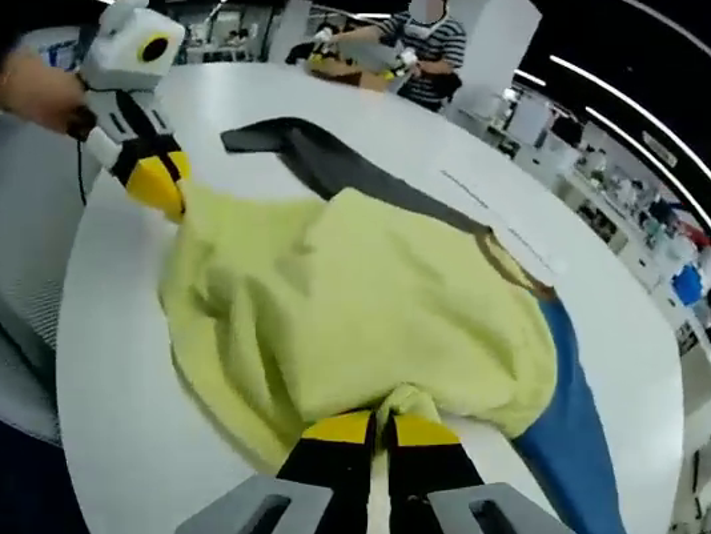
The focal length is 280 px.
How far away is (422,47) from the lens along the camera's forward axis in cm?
110.2

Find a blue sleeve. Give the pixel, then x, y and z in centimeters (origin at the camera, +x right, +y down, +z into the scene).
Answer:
(589,432), at (20.9, 14.8, 15.5)

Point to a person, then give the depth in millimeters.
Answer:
[422, 52], 1117 millimeters

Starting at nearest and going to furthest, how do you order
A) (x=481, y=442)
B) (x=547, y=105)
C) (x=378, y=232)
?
(x=481, y=442) → (x=378, y=232) → (x=547, y=105)

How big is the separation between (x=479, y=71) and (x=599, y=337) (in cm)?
301.8

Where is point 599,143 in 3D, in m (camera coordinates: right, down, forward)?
(4.209, -2.292, 3.206)

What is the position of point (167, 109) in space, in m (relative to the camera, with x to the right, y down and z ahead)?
(-0.413, -0.343, 0.440)

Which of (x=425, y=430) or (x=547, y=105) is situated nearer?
(x=425, y=430)

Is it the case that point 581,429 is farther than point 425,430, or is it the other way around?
point 581,429

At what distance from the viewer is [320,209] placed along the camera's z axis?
0.832ft

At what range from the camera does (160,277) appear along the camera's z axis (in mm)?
173

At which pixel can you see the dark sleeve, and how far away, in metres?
[322,159], 0.349 metres

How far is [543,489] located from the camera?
0.397 feet

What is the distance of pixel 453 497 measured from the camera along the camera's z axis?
4.8 cm

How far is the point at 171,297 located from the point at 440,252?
0.223 meters

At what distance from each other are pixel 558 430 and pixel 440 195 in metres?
0.346

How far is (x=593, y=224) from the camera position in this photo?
3.198m

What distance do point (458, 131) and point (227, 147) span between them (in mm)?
877

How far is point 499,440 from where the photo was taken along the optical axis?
0.149 meters

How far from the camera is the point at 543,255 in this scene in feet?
1.249
